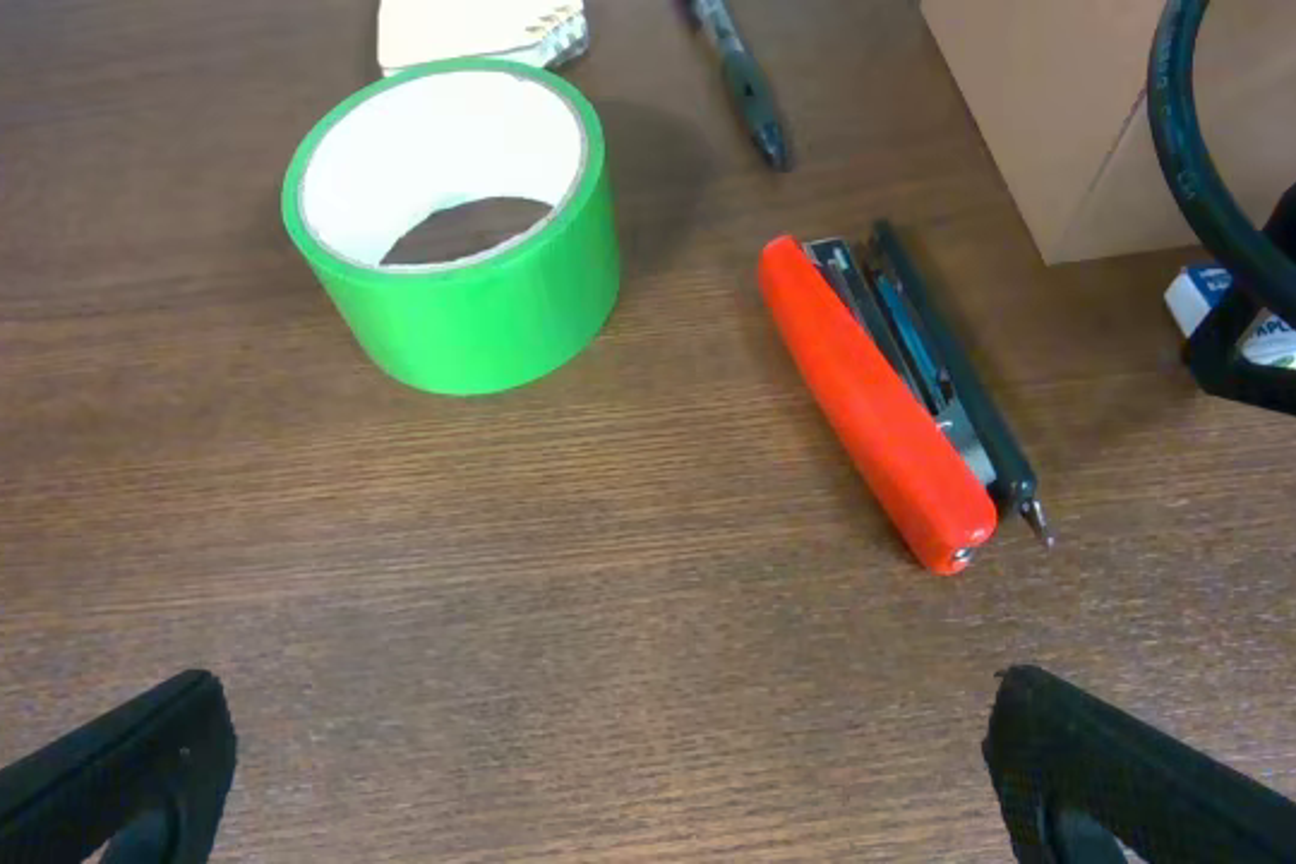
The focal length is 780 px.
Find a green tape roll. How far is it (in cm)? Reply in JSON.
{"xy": [471, 130], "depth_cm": 24.6}
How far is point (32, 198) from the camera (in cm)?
29.6
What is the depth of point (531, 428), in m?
0.225
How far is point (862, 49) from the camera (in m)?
0.294
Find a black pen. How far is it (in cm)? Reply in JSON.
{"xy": [771, 152], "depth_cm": 26.4}
